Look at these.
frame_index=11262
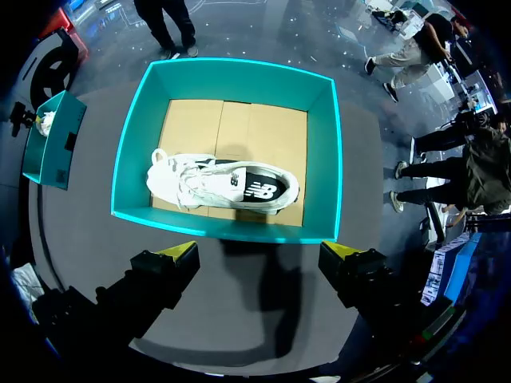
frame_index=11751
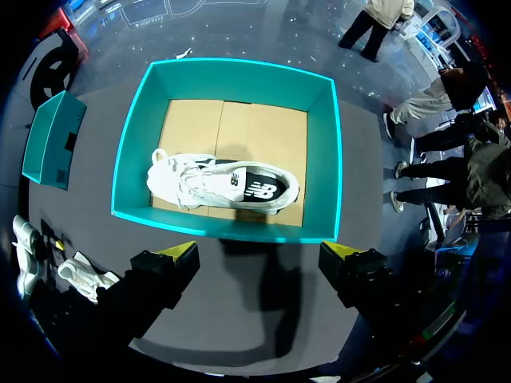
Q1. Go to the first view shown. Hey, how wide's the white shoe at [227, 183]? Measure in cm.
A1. It measures about 7.5 centimeters.

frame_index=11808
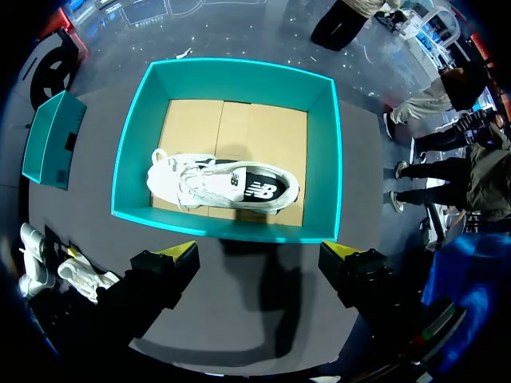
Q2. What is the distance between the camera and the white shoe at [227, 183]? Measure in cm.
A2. It's 25.9 centimeters away.

